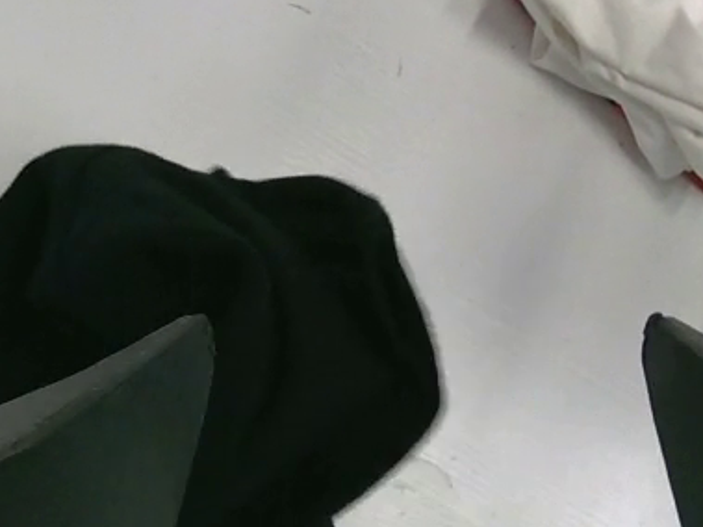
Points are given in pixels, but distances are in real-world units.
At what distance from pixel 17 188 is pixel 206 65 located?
0.13 metres

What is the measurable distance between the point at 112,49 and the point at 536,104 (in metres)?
0.27

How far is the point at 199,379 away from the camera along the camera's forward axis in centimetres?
14.6

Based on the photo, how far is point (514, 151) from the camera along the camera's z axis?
0.47 metres

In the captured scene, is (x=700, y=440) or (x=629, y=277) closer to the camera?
(x=700, y=440)

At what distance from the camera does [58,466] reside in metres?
0.09

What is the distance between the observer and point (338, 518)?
0.38 m

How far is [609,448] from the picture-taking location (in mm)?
447

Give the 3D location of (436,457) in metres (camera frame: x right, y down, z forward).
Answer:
(0.048, 0.108, 0.405)

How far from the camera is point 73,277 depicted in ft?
0.98

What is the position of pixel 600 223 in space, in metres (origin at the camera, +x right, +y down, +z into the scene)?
(0.169, -0.027, 0.481)

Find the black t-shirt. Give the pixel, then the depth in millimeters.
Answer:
(208, 294), 310 millimeters

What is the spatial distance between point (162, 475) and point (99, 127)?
0.29 metres

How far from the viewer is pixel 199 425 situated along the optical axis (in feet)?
0.48

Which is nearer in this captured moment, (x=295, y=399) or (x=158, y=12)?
(x=295, y=399)

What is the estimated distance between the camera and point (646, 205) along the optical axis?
1.643ft

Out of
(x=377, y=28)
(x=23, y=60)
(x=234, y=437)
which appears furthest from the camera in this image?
(x=377, y=28)

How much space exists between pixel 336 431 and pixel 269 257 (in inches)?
3.50
